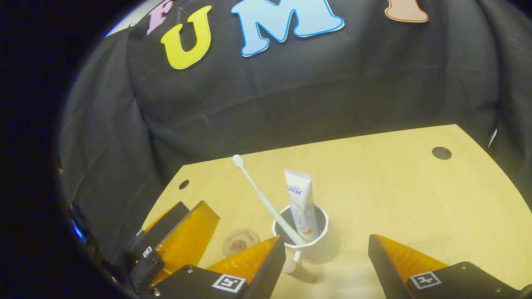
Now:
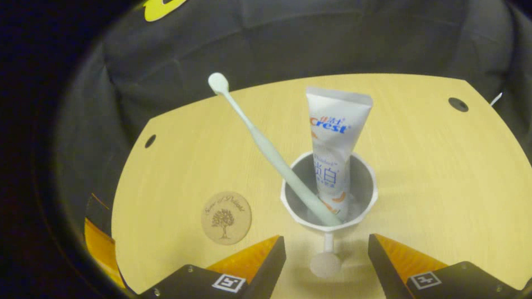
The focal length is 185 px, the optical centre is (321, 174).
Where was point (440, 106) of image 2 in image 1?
[423, 158]
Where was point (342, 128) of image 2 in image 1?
[299, 192]
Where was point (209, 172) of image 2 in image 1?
[231, 215]
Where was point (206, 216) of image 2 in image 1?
[226, 243]
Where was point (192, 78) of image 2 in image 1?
[219, 136]
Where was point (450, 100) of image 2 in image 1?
[434, 150]
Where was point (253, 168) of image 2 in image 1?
[263, 215]
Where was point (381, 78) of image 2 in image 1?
[373, 138]
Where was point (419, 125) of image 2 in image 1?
[397, 178]
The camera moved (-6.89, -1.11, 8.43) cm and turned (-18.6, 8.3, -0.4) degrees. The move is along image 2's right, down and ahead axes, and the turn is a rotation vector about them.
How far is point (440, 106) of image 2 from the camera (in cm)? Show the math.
In image 1: (423, 158)
Lens distortion: too large to triangulate
Depth by eye ≈ 32.0 cm
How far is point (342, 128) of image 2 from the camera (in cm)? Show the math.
In image 1: (299, 192)
Lens distortion: too large to triangulate
Depth by eye ≈ 10.5 cm
